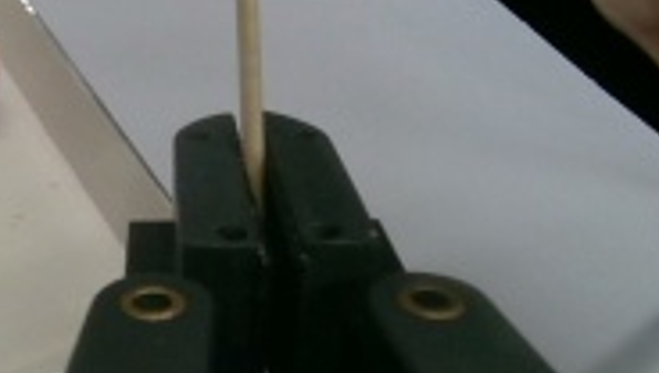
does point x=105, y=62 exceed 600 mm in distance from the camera No.
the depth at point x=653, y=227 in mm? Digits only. 363
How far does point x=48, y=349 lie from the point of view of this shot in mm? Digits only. 165
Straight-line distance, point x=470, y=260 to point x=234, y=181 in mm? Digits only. 203
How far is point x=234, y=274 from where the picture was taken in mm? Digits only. 75
